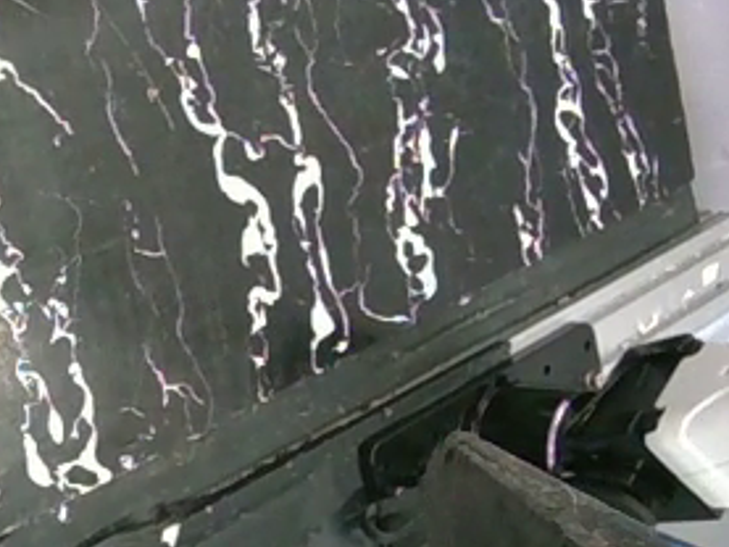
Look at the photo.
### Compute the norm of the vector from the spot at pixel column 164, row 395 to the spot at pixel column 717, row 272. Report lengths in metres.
0.468 m

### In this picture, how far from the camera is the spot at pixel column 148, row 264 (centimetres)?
52.8 cm

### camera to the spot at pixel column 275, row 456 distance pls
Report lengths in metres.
0.585 m

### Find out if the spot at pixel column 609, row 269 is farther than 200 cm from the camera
No

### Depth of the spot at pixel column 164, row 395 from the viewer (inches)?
21.0 in

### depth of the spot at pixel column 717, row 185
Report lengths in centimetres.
86.4 cm

